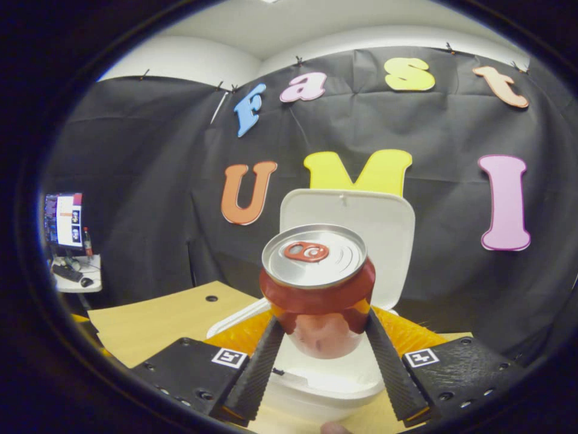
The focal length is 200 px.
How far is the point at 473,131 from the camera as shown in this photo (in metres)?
0.32

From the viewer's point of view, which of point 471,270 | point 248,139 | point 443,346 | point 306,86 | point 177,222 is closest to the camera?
point 443,346

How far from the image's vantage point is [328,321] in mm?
83

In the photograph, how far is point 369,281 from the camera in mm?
87

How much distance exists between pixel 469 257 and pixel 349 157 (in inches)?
19.97

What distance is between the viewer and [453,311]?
0.35 metres

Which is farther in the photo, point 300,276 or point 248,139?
point 248,139

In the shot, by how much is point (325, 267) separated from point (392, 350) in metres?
0.06

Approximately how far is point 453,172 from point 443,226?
183 mm

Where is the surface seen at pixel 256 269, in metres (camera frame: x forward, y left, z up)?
(0.795, 0.148, -0.250)

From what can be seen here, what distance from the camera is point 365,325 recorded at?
0.11 meters

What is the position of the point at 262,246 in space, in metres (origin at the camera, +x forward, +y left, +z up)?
(0.773, 0.109, -0.133)

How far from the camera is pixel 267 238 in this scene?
0.76 meters

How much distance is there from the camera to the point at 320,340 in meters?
0.10

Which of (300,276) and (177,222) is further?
(177,222)

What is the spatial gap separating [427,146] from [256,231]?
723 millimetres

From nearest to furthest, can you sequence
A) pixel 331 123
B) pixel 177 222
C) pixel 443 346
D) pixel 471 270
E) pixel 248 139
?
pixel 443 346, pixel 471 270, pixel 331 123, pixel 248 139, pixel 177 222

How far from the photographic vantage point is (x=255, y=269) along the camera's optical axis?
2.610 ft

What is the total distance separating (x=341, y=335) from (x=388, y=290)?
0.541 ft

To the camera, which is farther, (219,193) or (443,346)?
(219,193)

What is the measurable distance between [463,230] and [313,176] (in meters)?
0.52

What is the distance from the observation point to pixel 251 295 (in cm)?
82.0

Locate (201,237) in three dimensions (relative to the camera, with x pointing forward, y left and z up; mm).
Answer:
(1007, 499, -122)
